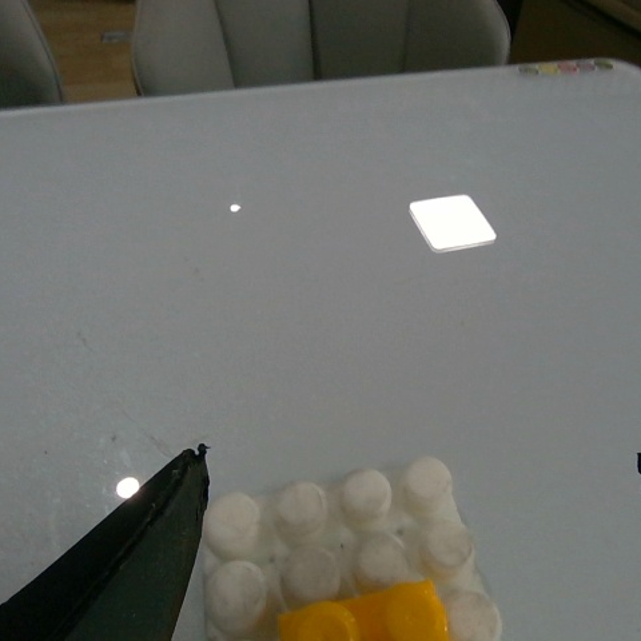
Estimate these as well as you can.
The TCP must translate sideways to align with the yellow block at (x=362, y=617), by 0.8cm to the left.
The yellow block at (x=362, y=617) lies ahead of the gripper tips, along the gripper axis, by 3.6cm.
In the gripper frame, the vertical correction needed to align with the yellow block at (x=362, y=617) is 11.7cm down.
